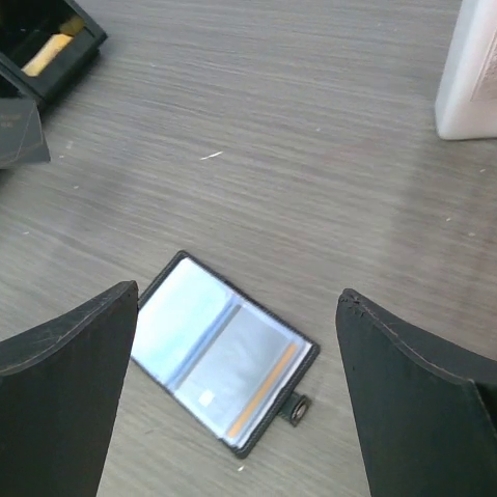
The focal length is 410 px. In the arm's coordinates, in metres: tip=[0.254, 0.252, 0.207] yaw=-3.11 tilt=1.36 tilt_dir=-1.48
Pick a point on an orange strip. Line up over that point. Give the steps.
Orange strip: pixel (290, 351)
Where the gripper would land: (297, 380)
Error right in the picture ≈ -0.004 m
Error up in the picture ≈ 0.021 m
Picture right, in the arm's axes = (cos(yaw), sin(yaw)) = (cos(-3.11), sin(-3.11)) = (-1.000, -0.032)
Picture up, in the arm's axes = (-sin(yaw), cos(yaw)) = (0.032, -1.000)
Move = error right × picture right + error up × picture up = -0.004 × (-1.000, -0.032) + 0.021 × (0.032, -1.000) = (0.005, -0.021) m
New position = tip + move = (0.254, 0.252) + (0.005, -0.021) = (0.259, 0.231) m
Distance to move = √(0.005² + (-0.021)²) = 0.022 m
Lined up to begin with (within 0.02 m)? 0.022 ≥ 0.02, so no
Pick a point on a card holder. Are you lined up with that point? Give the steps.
Card holder: pixel (232, 371)
Where the gripper would land: (297, 380)
Error right in the picture ≈ -0.050 m
Error up in the picture ≈ 0.007 m
Picture right, in the arm's axes = (cos(yaw), sin(yaw)) = (cos(-3.11), sin(-3.11)) = (-1.000, -0.032)
Picture up, in the arm's axes = (-sin(yaw), cos(yaw)) = (0.032, -1.000)
Move = error right × picture right + error up × picture up = -0.050 × (-1.000, -0.032) + 0.007 × (0.032, -1.000) = (0.050, -0.005) m
New position = tip + move = (0.254, 0.252) + (0.050, -0.005) = (0.304, 0.247) m
Distance to move = √(0.050² + (-0.005)²) = 0.050 m
Lined up (within 0.02 m)? 0.050 ≥ 0.02, so no
